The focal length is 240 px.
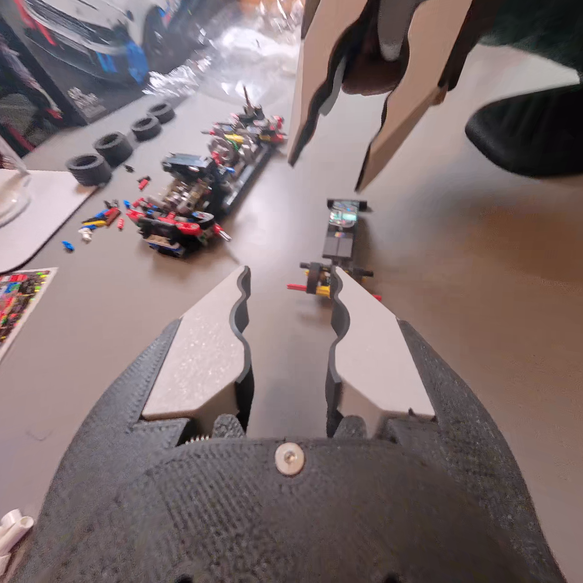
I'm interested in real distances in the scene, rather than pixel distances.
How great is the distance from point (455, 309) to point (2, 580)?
32.1 centimetres

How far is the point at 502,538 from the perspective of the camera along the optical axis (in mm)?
41

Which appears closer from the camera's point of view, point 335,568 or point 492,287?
point 335,568

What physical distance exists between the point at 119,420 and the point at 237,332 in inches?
1.58

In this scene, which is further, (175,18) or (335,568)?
(175,18)

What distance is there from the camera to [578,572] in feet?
0.37

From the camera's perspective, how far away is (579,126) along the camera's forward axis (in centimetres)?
23.7

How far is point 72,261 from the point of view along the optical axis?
0.26 meters

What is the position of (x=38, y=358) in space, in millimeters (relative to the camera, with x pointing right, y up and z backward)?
(-210, -55, -203)

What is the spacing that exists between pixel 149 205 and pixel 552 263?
1.176 feet

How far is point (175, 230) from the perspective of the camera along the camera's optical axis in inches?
8.67

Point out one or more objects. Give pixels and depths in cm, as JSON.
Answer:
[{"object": "small assembly", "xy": [339, 243], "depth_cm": 19.5}, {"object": "chassis", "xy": [202, 202], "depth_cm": 25.4}, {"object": "table", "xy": [473, 315], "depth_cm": 17.9}]

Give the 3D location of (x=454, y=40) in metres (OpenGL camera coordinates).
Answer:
(0.083, 0.128, -0.125)

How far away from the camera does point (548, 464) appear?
0.13 metres

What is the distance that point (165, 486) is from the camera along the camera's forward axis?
0.05 m

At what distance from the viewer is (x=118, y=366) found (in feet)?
0.63

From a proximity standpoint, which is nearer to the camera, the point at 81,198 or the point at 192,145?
the point at 81,198

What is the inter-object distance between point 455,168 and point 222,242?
10.10 inches
